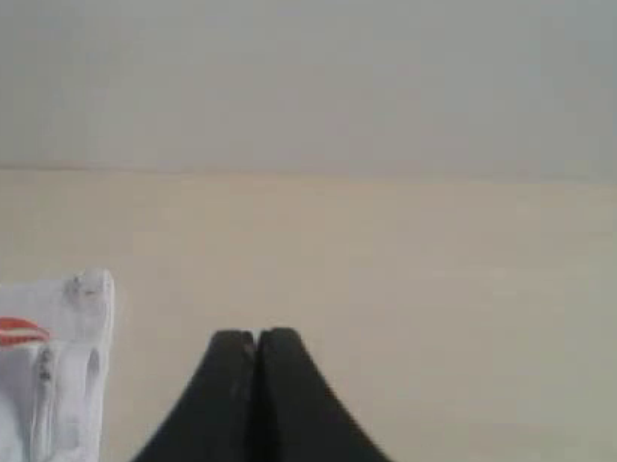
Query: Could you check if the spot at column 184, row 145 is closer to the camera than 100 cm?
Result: yep
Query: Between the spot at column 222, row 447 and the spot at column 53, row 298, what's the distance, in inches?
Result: 17.8 in
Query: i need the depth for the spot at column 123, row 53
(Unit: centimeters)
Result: 60.7 cm
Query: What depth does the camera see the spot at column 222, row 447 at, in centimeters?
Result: 8.2 cm
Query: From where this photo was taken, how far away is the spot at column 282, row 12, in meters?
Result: 0.587 m
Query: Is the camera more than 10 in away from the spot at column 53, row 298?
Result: yep
